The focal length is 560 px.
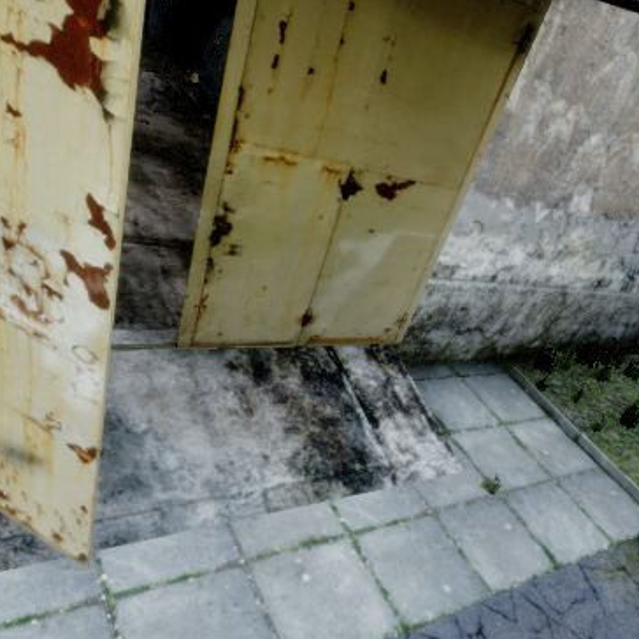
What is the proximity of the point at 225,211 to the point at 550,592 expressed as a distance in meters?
4.61

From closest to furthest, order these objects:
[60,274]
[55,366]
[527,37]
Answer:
[60,274]
[55,366]
[527,37]

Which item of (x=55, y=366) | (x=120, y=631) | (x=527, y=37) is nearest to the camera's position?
(x=55, y=366)

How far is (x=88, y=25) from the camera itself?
219cm

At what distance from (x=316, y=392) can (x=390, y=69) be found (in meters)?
3.15

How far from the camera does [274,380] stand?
599 cm

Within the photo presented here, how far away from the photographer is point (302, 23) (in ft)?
15.2

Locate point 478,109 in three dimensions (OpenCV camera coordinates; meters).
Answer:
(1.61, -2.03, 5.72)

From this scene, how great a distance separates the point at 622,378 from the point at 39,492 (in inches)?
366

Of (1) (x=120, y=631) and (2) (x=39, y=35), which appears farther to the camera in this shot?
(1) (x=120, y=631)

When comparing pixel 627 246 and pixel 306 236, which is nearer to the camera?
pixel 306 236

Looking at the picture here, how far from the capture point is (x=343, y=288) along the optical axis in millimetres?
6287

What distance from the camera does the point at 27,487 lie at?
349 cm

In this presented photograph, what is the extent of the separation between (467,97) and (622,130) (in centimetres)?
257

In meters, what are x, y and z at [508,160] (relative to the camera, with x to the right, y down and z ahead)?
(2.13, -1.72, 6.30)

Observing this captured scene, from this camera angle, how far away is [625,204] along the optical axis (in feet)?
25.2

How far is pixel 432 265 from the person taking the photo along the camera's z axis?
6.68 m

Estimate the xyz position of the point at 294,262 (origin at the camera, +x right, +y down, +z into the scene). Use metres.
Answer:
(-0.22, -0.53, 5.82)

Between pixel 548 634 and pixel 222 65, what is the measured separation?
12.7 meters

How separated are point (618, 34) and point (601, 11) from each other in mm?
419

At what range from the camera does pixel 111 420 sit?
16.3 feet

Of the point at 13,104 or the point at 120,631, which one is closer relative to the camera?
the point at 13,104

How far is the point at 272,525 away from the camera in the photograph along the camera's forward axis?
4.71 m
